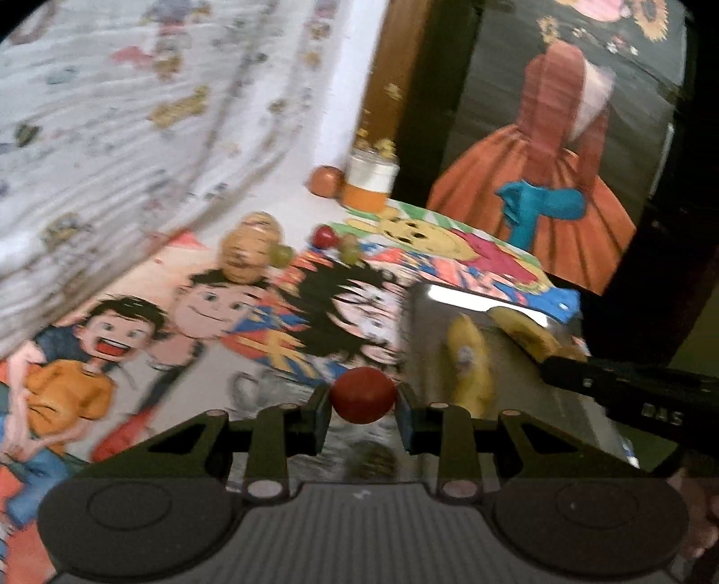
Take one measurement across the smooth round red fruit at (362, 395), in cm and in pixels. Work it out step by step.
Physical size ≈ 2.8 cm
Endpoints: (341, 416), (384, 374)
Size in pixels = √((384 − 341)² + (416 − 374)²) = 60 px
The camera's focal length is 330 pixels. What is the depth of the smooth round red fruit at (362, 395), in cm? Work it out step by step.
Distance from the camera = focal length × physical size / size in pixels = 330 × 2.8 / 60 = 15.4 cm
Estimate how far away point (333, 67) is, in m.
0.53
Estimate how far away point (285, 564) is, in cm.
3.9
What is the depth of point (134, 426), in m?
0.16
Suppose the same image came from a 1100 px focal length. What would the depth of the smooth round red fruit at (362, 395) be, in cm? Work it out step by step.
Distance from the camera = focal length × physical size / size in pixels = 1100 × 2.8 / 60 = 51.3 cm
